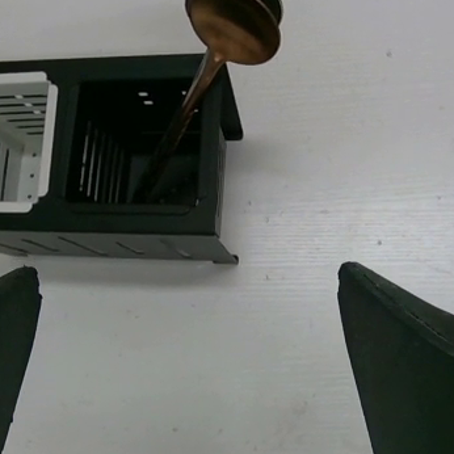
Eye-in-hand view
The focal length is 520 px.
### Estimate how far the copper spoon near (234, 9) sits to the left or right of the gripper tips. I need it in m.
right by 0.019m

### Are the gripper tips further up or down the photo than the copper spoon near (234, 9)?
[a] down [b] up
a

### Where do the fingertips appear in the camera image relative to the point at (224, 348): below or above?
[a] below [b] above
b

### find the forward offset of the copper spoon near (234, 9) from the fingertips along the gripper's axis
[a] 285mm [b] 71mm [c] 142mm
c

